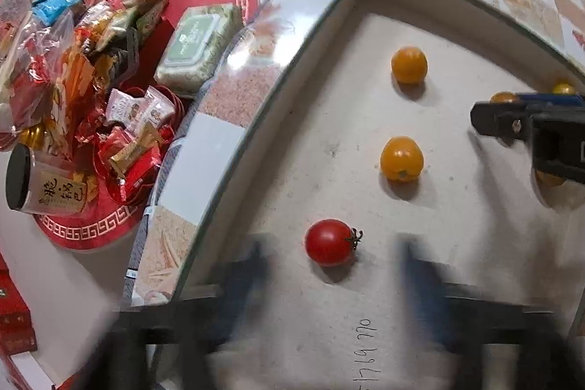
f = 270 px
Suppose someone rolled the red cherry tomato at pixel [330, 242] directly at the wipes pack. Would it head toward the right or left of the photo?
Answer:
left
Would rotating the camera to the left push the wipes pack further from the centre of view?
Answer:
no
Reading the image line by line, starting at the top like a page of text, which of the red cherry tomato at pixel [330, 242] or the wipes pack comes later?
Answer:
the red cherry tomato
